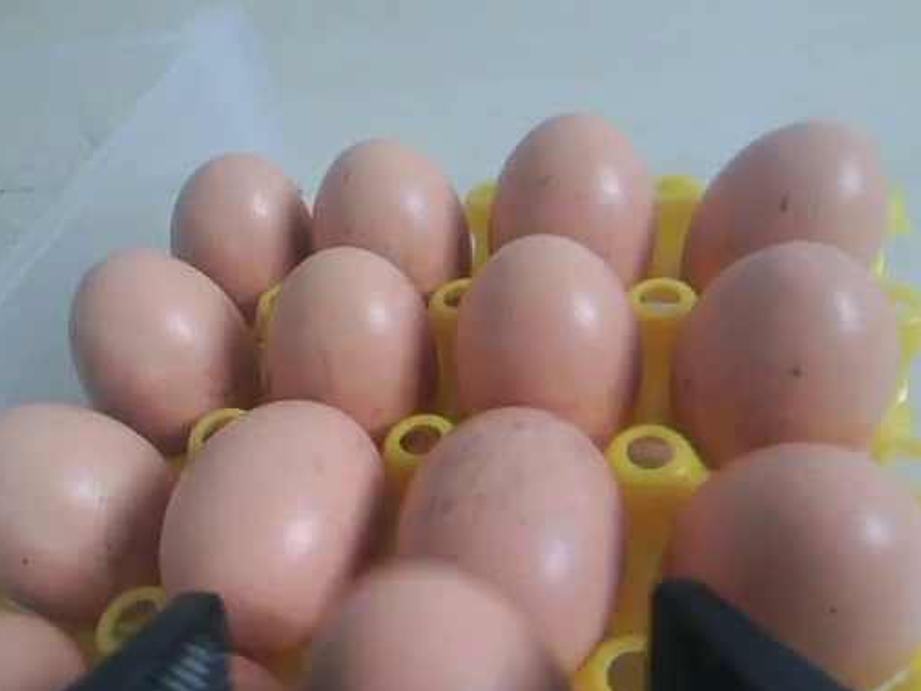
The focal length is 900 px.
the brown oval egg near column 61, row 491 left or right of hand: left
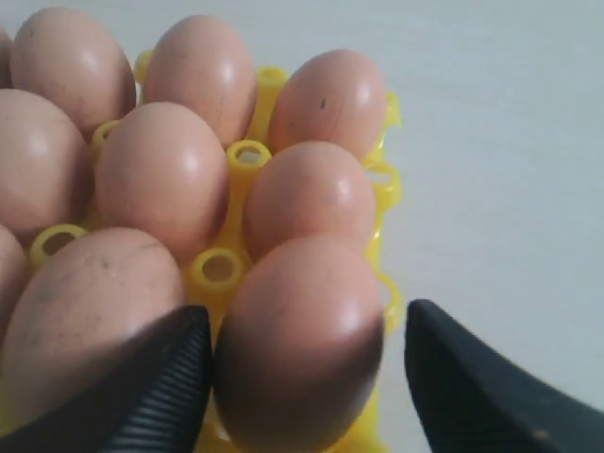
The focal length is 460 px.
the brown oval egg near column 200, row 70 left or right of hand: left
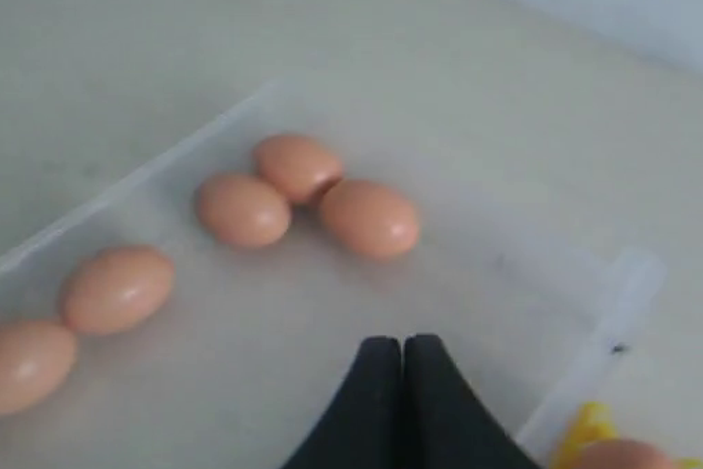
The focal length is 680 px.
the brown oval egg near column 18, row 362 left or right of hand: left
